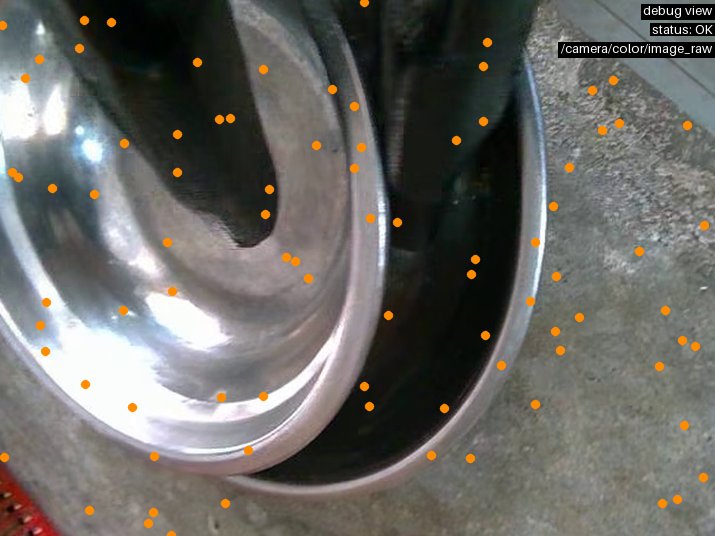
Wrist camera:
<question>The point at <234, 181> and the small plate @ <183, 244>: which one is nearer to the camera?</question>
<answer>The point at <234, 181></answer>
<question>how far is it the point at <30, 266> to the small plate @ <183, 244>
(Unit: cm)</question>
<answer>4.8 centimetres</answer>
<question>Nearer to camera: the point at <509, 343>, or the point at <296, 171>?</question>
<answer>The point at <509, 343></answer>
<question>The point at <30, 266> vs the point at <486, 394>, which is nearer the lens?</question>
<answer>The point at <486, 394></answer>
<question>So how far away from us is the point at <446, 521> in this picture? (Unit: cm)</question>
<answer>15.0 centimetres</answer>
